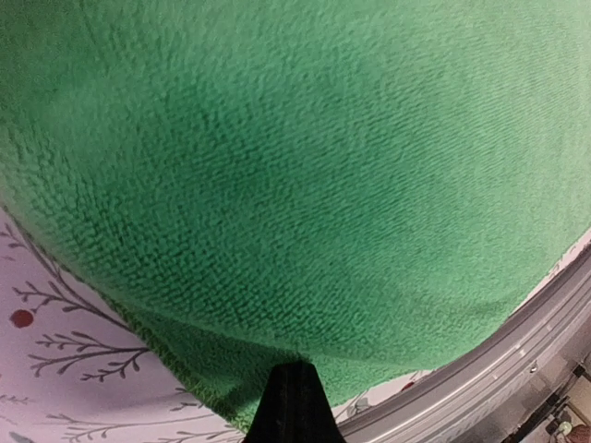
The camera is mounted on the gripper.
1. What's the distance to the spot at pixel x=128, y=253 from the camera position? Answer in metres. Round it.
0.06 m.
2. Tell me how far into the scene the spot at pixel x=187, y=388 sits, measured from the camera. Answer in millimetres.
81 mm.
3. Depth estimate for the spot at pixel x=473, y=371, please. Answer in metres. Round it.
0.16 m.
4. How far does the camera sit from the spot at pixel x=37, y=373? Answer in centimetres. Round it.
7 cm.
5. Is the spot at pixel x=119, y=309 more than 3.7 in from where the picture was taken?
No.
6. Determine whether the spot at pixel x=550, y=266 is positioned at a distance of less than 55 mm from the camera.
No.
